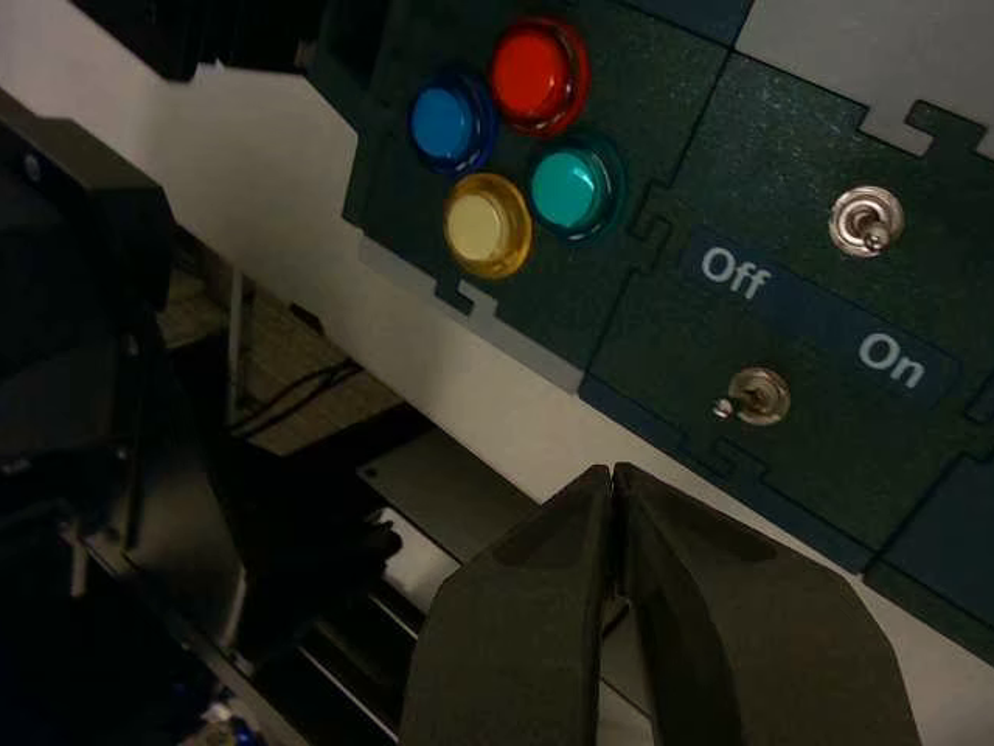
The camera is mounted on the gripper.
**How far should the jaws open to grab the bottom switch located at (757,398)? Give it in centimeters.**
1.7 centimeters

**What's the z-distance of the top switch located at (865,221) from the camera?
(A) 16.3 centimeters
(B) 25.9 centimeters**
A

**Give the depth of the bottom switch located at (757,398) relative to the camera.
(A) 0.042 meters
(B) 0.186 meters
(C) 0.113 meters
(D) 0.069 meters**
B

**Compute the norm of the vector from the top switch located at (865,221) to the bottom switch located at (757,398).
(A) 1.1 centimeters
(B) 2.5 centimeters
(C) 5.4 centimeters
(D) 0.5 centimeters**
C

